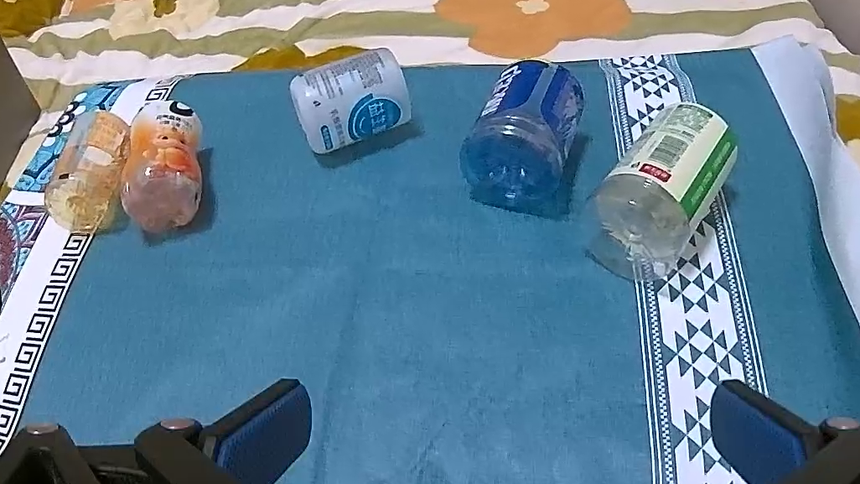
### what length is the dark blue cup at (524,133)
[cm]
approx. 10.3 cm

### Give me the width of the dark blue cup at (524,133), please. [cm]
approx. 6.7 cm

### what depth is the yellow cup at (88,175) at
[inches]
approx. 14.9 in

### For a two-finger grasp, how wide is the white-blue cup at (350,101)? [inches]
approx. 3.2 in

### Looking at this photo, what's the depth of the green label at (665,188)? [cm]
approx. 34.2 cm

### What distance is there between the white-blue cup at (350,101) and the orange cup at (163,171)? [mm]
approx. 139 mm

